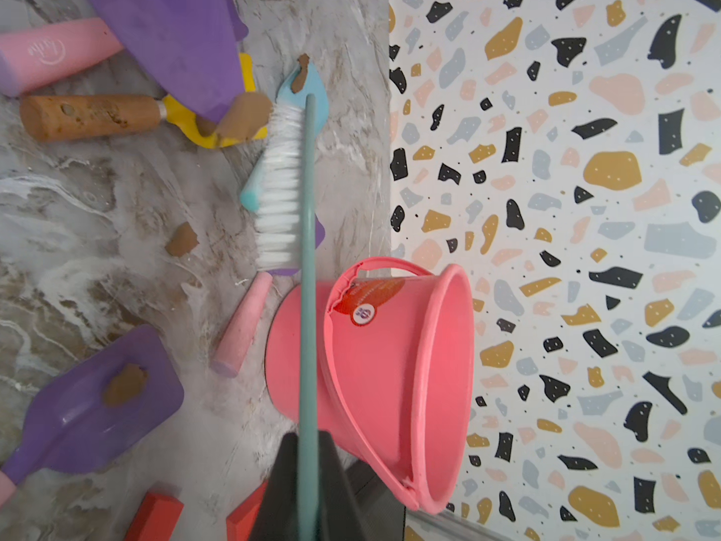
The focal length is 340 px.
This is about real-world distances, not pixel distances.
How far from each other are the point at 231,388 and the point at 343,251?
0.810ft

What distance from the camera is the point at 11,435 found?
166 millimetres

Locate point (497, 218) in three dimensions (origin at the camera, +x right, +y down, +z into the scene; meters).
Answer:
(0.231, -0.085, 0.629)

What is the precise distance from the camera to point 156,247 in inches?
9.39

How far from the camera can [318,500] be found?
2.77 inches

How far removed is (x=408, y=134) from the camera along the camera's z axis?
2.197ft

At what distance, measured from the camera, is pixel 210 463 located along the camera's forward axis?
29.8 cm

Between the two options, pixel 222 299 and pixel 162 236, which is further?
pixel 222 299

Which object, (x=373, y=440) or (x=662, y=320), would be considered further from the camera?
(x=662, y=320)

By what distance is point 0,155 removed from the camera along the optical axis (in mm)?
154

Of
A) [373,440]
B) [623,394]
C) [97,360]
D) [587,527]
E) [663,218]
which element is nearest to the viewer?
[97,360]

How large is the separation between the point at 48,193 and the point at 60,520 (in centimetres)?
19.3

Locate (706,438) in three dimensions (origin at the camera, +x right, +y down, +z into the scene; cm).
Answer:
(47.1, 21.6, 56.1)

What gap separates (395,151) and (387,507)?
1.890 ft

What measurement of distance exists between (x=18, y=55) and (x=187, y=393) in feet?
0.79

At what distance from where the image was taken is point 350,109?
0.50 meters

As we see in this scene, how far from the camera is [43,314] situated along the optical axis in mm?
176

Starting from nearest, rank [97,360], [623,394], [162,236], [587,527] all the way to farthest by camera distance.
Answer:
[97,360]
[162,236]
[623,394]
[587,527]

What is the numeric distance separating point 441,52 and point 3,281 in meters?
0.68

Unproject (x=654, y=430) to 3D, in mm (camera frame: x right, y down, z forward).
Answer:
(426, 219, 584)

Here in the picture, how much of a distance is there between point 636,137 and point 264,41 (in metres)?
0.53

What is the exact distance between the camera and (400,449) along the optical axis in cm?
27.2

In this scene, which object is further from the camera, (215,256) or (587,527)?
(587,527)
